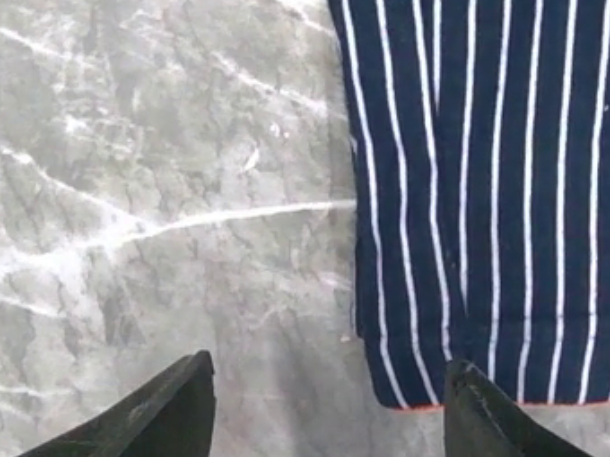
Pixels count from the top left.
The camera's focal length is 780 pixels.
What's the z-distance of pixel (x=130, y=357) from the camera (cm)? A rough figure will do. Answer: 19 cm
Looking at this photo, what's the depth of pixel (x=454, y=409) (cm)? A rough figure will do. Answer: 13 cm
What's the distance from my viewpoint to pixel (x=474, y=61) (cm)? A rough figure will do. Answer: 15 cm
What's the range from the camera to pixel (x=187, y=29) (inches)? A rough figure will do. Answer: 6 in
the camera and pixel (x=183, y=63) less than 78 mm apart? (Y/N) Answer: N
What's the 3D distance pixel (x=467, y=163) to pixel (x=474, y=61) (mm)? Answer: 20 mm
